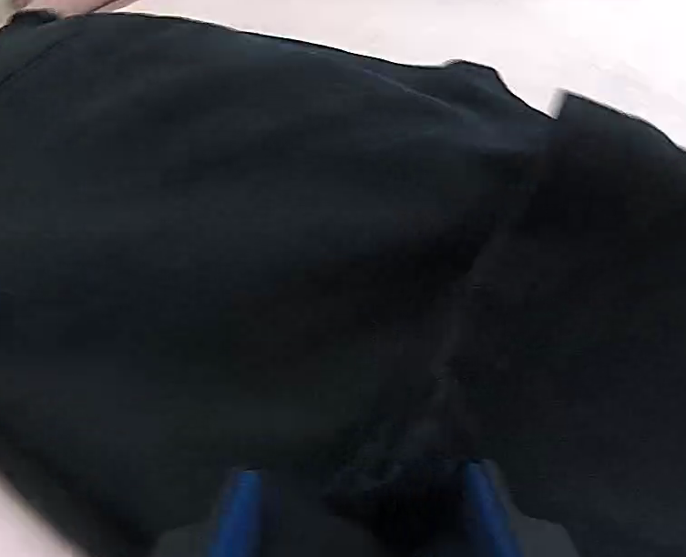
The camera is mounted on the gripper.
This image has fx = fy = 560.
Prompt: how far away is the spot at column 435, row 239 from the camera in this shot
Reply in plain English.
Response: 16.9 cm.

Prompt: Farther one, the spot at column 142, row 67 or the spot at column 542, row 384? Reply in plain English.
Response: That's the spot at column 142, row 67.

Prompt: The spot at column 383, row 293 closer than the spot at column 147, row 170?
Response: Yes.

Prompt: How far from the camera would you say the spot at column 317, row 378 is? Reply in plain English.
Response: 14.6 cm.

